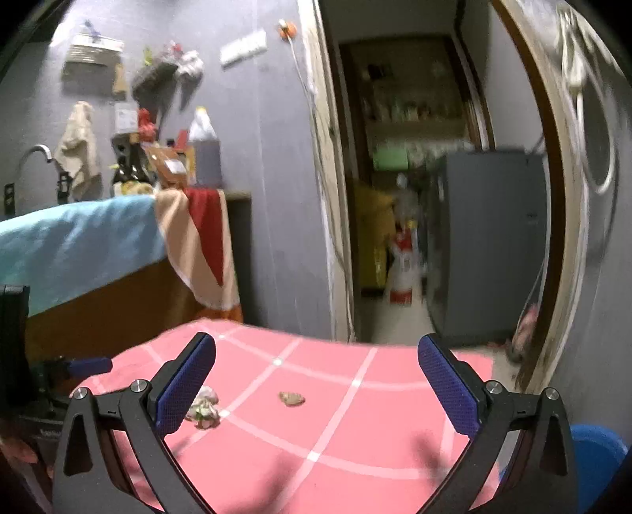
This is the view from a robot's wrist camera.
Estimate depth: the grey refrigerator. Reply in plain English.
Answer: Relative to the camera, the grey refrigerator sits at a depth of 30.0 inches.
Estimate, in the real 3D scene, the distance from the spot at (439, 248) to the brown scrap at (291, 398). Reply in plain English.
Answer: The actual distance between the spot at (439, 248) and the brown scrap at (291, 398) is close to 40.0 inches.
Distance of the spot at (210, 242) from the lens? Reply in plain English.
Answer: From the viewpoint of this photo, the spot at (210, 242) is 19.6 inches away.
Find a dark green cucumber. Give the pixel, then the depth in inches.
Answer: This photo doesn't show any dark green cucumber.
